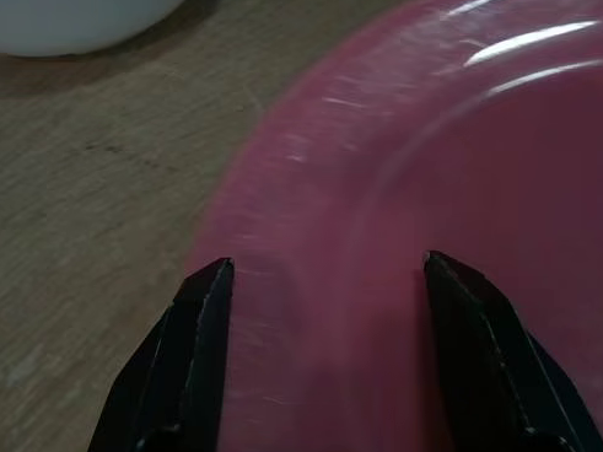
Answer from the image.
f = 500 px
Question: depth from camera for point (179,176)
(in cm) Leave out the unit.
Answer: 16.4

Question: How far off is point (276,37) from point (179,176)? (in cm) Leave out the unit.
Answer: 9.1

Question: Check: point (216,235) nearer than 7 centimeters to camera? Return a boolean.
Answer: False

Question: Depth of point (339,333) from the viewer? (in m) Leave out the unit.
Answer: 0.104

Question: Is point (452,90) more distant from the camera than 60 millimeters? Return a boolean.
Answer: True

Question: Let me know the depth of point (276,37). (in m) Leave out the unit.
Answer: 0.218

